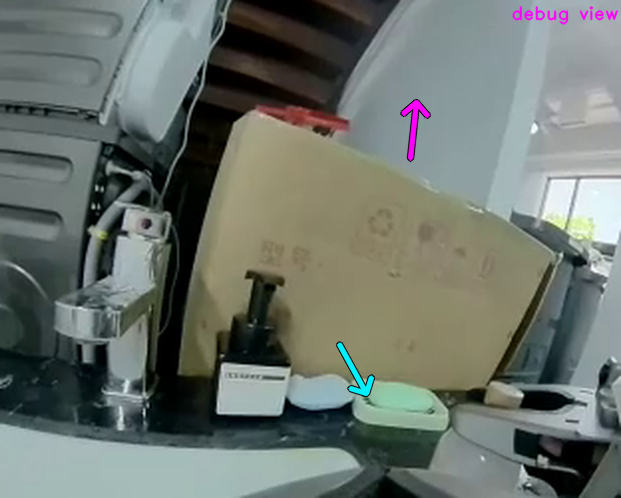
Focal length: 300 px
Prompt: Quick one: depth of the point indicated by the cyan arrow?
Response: Around 331 mm

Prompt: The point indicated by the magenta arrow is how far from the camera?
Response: Around 1163 mm

